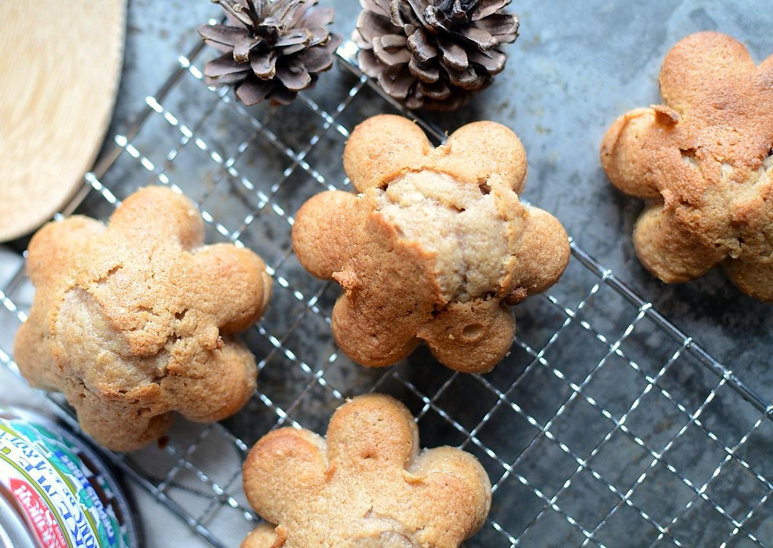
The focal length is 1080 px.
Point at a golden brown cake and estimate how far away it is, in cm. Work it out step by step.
Position in the image: (429, 243)
Opposite edges: (292, 238), (568, 245)
Size in the image = sqrt((568 - 292)**2 + (245 - 238)**2) = 276 px
Actual size ~ 7.4 cm
Distance from the camera = focal length * actual size / size in the image = 1080 * 7.4 / 276 = 29.0 cm
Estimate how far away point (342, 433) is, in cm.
30.4
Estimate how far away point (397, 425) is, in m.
0.302
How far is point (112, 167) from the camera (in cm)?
33.5
